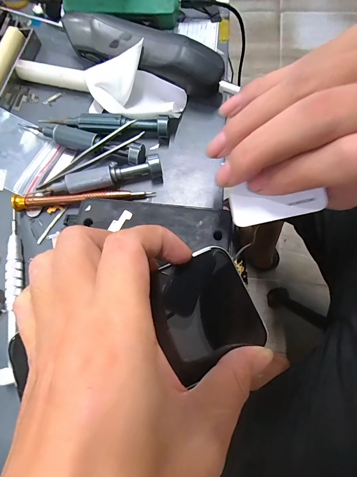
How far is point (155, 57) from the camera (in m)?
0.222
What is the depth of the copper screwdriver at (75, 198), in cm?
21.8
